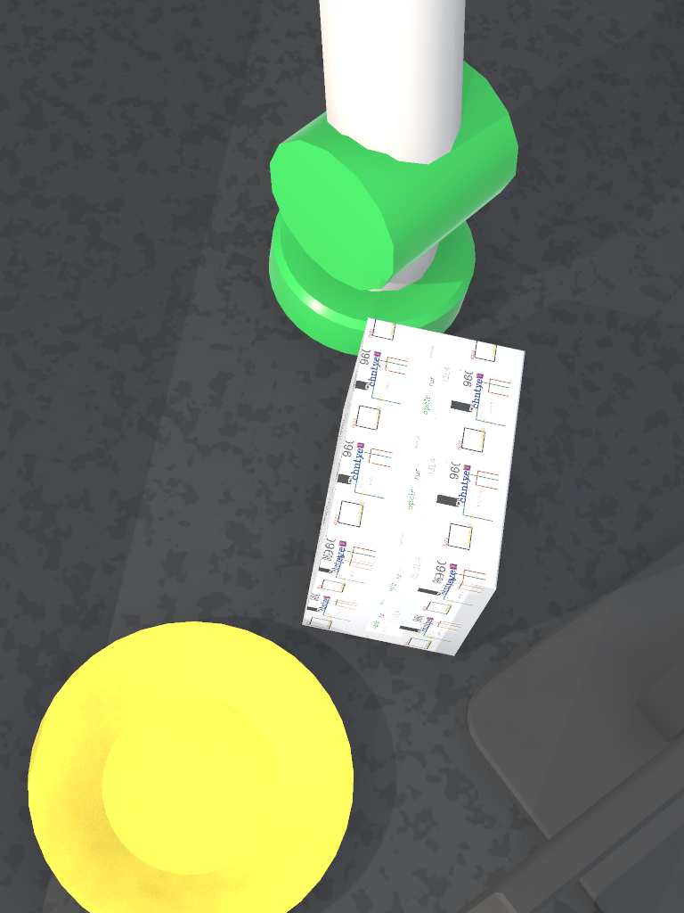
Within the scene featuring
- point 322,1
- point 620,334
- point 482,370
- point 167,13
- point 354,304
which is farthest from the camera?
point 167,13

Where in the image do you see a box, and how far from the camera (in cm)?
(417, 489), 64.8 cm

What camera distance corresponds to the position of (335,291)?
2.525 feet

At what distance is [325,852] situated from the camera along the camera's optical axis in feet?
2.113

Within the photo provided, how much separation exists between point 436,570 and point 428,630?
70 millimetres

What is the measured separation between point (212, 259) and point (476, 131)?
7.43 inches

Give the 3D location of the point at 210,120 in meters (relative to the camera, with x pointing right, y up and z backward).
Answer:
(-0.083, 0.211, -0.858)

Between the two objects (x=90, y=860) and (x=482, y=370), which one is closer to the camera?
(x=90, y=860)

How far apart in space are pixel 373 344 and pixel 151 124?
26.3 cm

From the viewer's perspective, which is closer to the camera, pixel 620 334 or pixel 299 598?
pixel 299 598

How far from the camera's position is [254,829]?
25.98 inches

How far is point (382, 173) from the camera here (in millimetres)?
676

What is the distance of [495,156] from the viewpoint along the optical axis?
28.15 inches

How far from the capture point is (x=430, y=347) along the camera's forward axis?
0.685 meters

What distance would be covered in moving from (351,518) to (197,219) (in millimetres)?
269

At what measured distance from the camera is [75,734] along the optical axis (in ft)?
2.166

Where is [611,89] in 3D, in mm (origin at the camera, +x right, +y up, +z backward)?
(181, 246, -913)

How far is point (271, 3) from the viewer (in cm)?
90.9
